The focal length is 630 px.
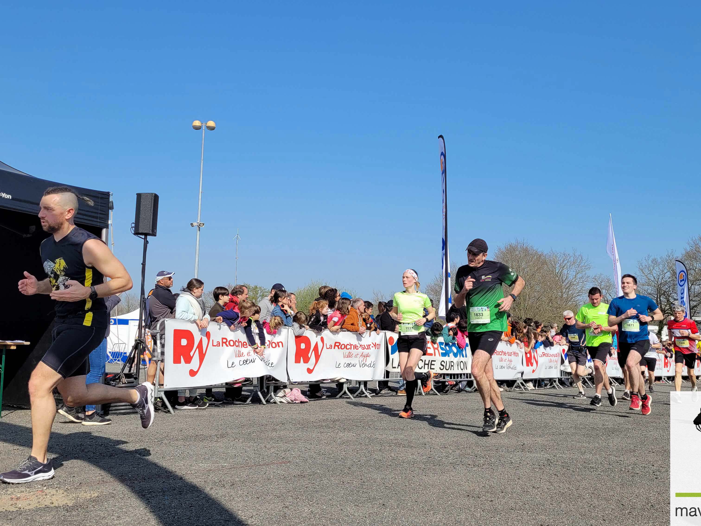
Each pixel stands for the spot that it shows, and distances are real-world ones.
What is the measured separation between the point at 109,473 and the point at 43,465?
1.48ft

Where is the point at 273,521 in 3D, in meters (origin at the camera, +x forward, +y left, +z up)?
(3.37, 0.41, -1.38)

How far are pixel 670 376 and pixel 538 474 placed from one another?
25.5 meters

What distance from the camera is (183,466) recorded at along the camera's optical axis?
4.87 m

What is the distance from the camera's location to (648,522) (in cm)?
355

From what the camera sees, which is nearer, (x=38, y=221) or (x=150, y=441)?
(x=150, y=441)

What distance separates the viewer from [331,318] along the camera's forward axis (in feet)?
40.7

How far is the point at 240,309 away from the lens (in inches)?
425

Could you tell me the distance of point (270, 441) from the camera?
20.6ft

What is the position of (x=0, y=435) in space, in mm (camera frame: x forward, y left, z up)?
(6651, 3728, -1833)

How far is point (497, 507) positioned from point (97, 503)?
2.37m

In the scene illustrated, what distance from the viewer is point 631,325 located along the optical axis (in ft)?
33.4

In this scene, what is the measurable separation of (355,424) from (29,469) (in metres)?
4.26

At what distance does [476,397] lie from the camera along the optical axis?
1301 cm

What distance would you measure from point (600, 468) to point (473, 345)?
2656 mm

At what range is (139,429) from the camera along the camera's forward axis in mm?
7256

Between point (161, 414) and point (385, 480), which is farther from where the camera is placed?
point (161, 414)

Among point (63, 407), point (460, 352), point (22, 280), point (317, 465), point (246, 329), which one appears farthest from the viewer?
point (460, 352)

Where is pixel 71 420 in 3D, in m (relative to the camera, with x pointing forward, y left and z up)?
(8.13, 3.63, -2.04)

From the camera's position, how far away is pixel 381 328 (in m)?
14.0

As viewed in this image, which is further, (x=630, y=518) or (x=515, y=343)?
(x=515, y=343)

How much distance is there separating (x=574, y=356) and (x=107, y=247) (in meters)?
11.9

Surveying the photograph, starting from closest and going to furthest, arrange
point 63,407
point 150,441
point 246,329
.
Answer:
1. point 150,441
2. point 63,407
3. point 246,329
